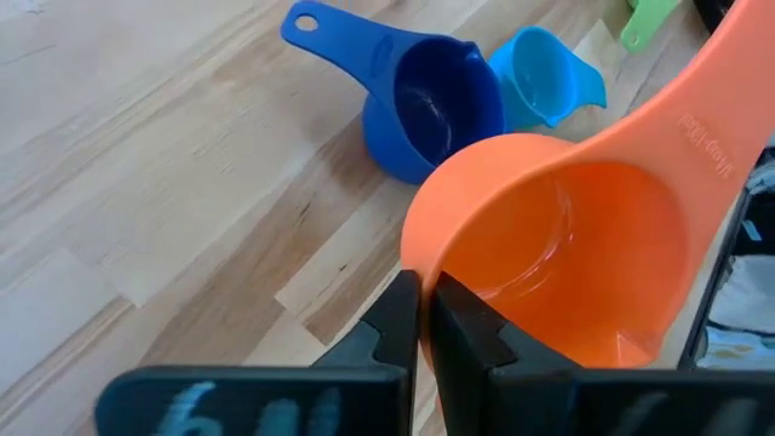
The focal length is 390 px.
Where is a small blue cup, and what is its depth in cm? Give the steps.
Pixel: (550, 82)
Edges: (532, 26), (561, 120)
Size in the image = √((561 − 532)² + (120 − 26)²) = 98 px
Actual size ≈ 7.3 cm
Distance = focal length × actual size / size in the image = 390 × 7.3 / 98 = 29.1 cm
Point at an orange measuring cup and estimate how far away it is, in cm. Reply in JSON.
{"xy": [566, 228], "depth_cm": 13.8}
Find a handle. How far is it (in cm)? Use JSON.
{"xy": [359, 44], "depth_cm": 20.5}
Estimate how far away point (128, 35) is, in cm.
20.0
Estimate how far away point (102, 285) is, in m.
0.185
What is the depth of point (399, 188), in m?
0.268
